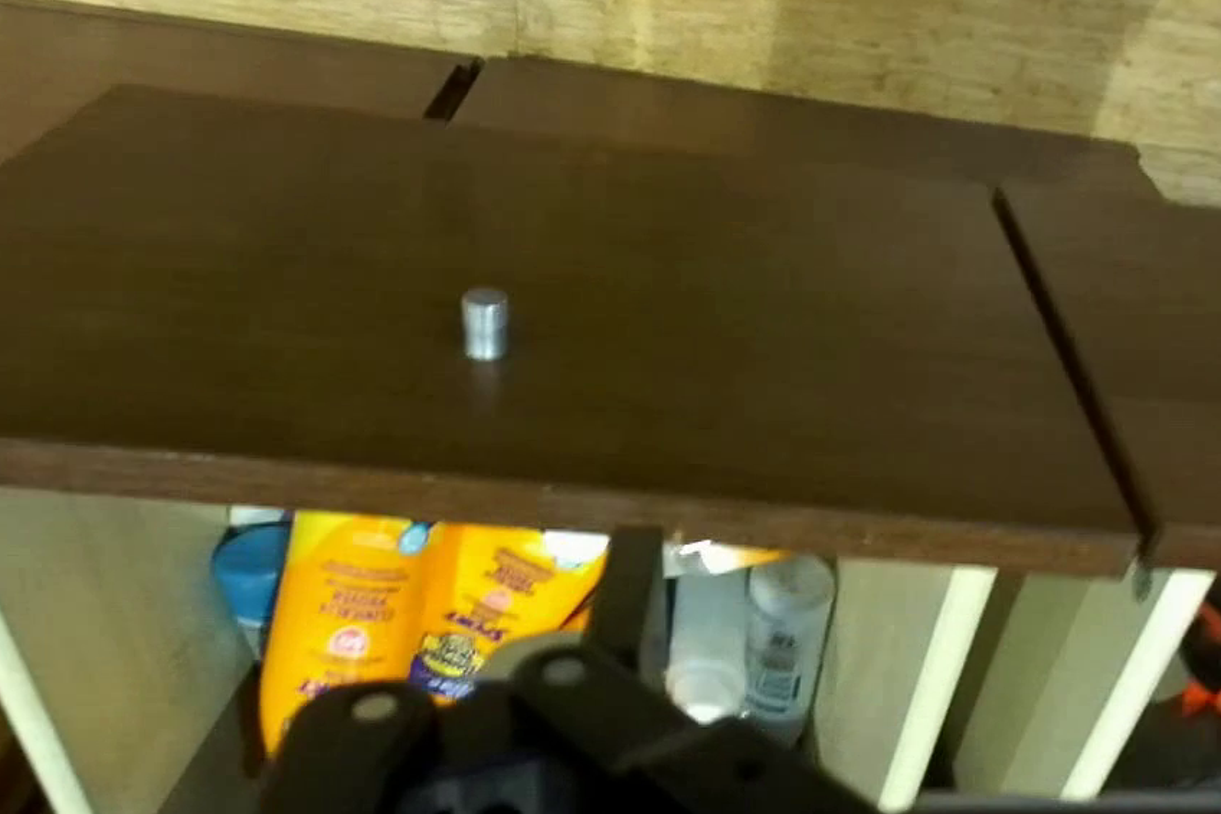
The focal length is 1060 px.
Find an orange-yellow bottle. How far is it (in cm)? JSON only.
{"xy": [350, 589], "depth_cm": 41.7}
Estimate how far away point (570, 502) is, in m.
0.259
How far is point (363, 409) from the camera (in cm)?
27.0
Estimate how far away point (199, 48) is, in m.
1.057
